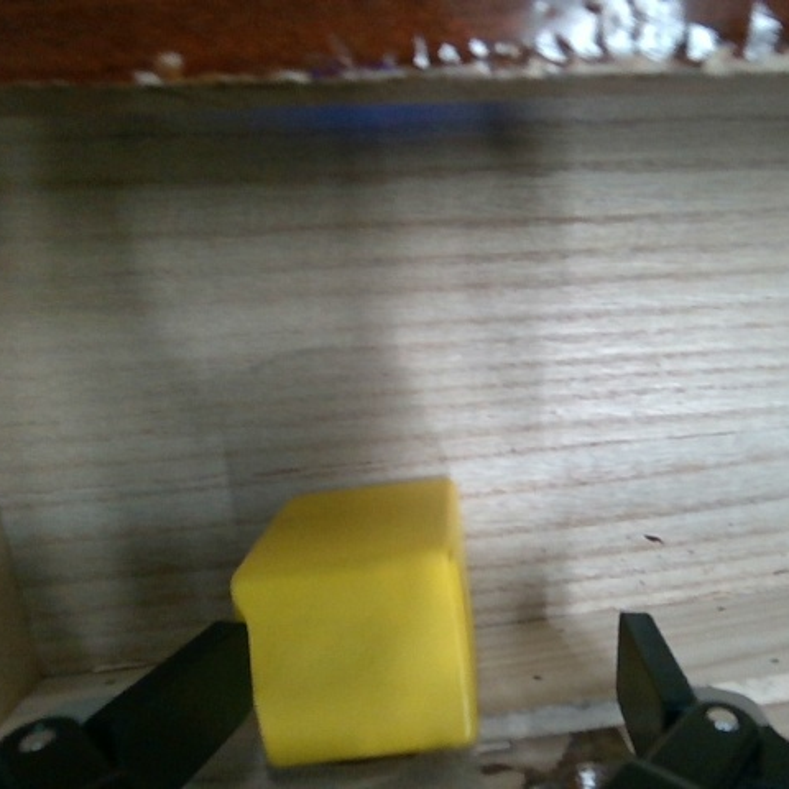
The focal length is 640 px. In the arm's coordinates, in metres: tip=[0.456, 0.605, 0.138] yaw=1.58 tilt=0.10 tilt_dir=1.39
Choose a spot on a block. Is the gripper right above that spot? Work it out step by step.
Block: pixel (364, 615)
Where the gripper would land: (438, 628)
Error right in the image ≈ -0.018 m
Error up in the image ≈ 0.015 m
Image right, in the arm's axes = (cos(yaw), sin(yaw)) = (cos(1.58), sin(1.58)) = (-0.009, 1.000)
Image up, in the arm's axes = (-sin(yaw), cos(yaw)) = (-1.000, -0.009)
Move = error right · image right + error up · image up = -0.018 · (-0.009, 1.000) + 0.015 · (-1.000, -0.009) = (-0.015, -0.018) m
Goal = tip + move = (0.456, 0.605) + (-0.015, -0.018) = (0.441, 0.587) m
Distance to move = √((-0.015)² + (-0.018)²) = 0.023 m
Lined up (within 0.02 m)? 0.023 ≥ 0.02, so no
